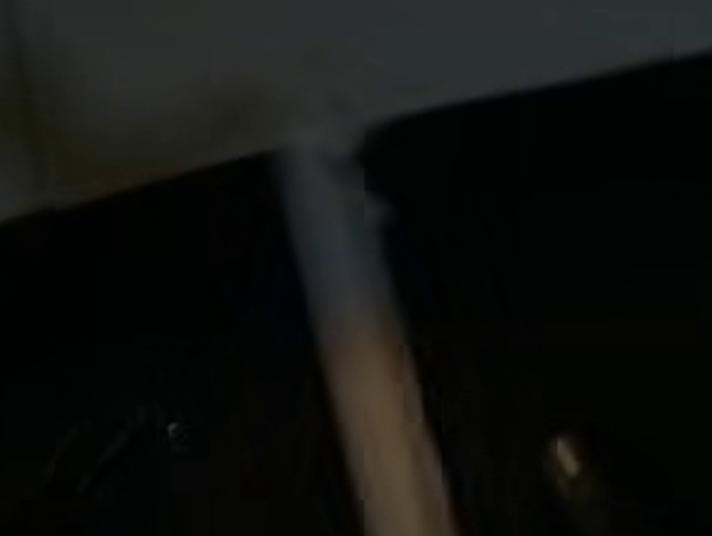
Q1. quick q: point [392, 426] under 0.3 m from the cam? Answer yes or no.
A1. No.

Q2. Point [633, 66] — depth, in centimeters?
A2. Estimated at 64.1 cm.

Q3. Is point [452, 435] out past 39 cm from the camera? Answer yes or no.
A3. Yes.

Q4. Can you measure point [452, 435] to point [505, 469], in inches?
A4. 1.6 in

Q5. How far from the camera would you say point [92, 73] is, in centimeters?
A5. Approximately 68.4 cm.

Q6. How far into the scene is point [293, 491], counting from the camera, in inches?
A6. Close to 25.7 in.

